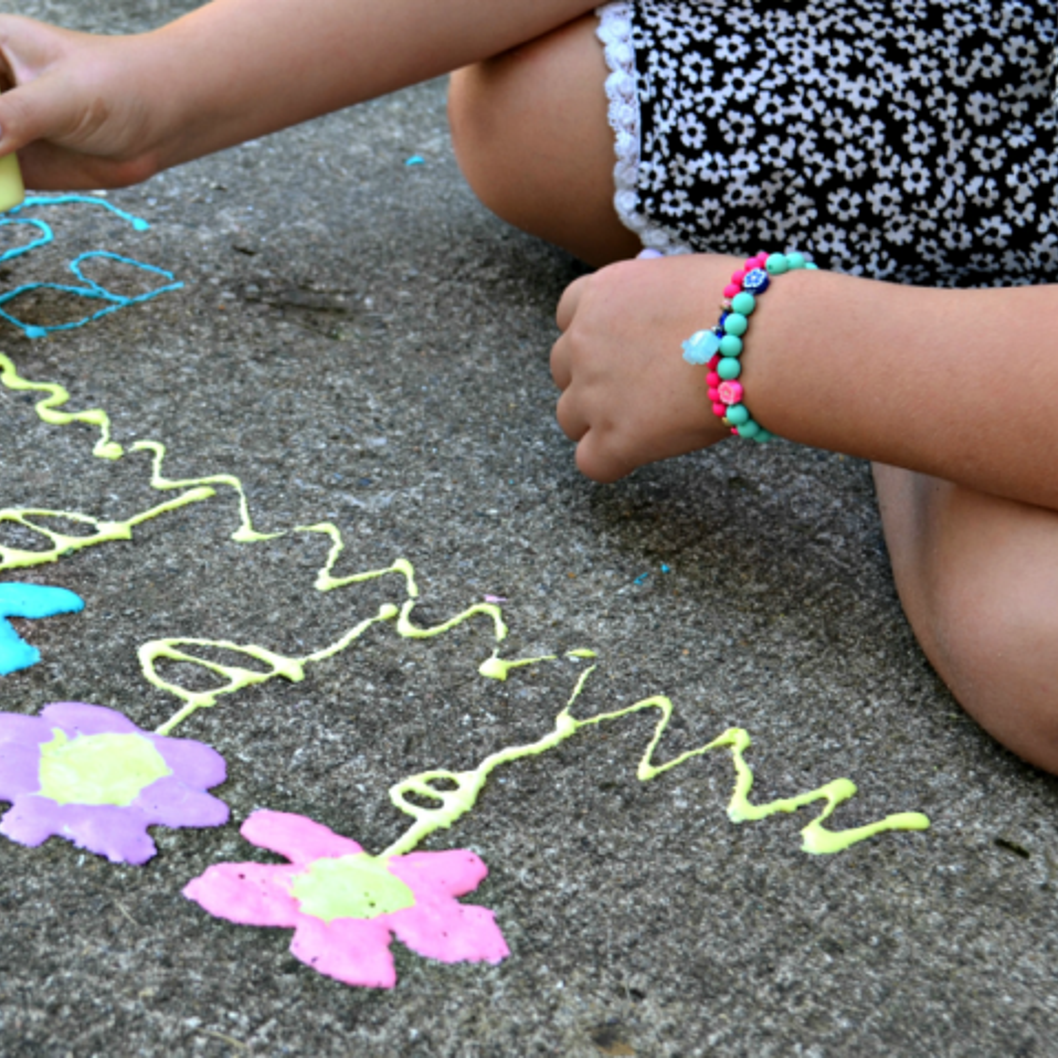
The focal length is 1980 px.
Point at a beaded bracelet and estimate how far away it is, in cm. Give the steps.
Pixel: (732, 336)
Edge pixels: (718, 416), (760, 255)
Size in the image = √((760 − 718)² + (416 − 255)²) = 166 px
True size ≈ 5.3 cm
Distance = focal length × true size ÷ size in the image = 1980 × 5.3 ÷ 166 = 63.2 cm
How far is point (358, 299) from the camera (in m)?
0.820
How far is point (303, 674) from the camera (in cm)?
60.6
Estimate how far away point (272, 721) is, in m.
0.587
